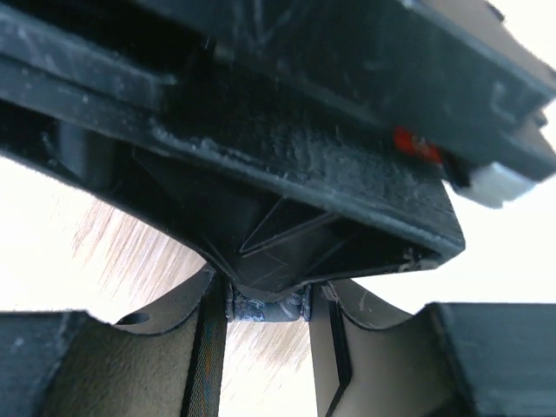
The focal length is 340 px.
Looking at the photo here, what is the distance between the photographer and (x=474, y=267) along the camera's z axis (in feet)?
0.492

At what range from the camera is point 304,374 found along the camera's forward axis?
0.163m

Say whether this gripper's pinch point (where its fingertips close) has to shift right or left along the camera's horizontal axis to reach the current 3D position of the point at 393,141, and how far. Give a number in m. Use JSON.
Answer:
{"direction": "right", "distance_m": 0.024}

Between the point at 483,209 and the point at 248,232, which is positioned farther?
the point at 483,209

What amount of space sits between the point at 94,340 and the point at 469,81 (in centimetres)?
4.7

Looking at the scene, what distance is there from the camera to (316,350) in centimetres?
10.8

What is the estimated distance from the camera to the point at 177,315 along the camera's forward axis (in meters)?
0.074

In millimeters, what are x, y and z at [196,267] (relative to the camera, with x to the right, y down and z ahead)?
(-37, 26, 156)

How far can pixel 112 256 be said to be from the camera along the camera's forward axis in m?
0.157

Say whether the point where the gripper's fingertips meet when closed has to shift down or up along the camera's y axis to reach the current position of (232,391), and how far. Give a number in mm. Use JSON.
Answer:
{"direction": "down", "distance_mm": 71}

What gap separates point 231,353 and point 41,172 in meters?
0.134

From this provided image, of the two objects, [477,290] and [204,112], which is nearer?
[204,112]

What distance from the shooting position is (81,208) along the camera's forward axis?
0.502ft

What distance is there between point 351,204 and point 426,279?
120 mm

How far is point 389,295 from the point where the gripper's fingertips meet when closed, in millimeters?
58

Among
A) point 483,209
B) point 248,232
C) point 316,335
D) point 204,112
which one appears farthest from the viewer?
point 483,209

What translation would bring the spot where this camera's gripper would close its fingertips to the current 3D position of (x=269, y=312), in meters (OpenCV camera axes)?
(0.000, 0.021, -0.019)

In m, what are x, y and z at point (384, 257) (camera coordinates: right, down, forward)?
(0.022, 0.010, 0.071)

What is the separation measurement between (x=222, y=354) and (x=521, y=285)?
133 mm

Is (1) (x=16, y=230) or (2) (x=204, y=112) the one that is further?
(1) (x=16, y=230)

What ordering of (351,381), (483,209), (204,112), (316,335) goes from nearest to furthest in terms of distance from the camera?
(204,112), (351,381), (316,335), (483,209)

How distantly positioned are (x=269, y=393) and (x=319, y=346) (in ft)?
0.273

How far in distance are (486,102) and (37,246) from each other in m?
0.184

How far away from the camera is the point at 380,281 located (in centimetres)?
15.3

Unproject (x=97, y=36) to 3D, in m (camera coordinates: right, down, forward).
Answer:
(-0.018, -0.017, 0.033)

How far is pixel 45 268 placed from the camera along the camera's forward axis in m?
0.159

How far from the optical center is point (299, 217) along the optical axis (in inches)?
2.83
